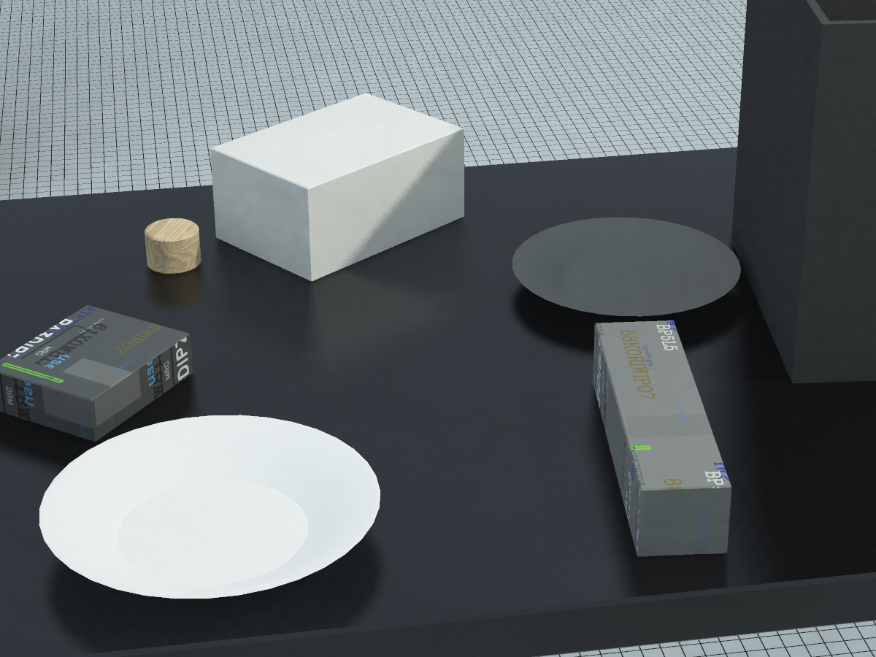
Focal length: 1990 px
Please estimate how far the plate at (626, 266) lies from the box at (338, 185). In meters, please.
0.20 m.

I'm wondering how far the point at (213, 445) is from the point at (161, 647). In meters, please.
0.16 m.

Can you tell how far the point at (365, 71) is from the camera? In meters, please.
3.71 m.

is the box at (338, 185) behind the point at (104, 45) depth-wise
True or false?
False.

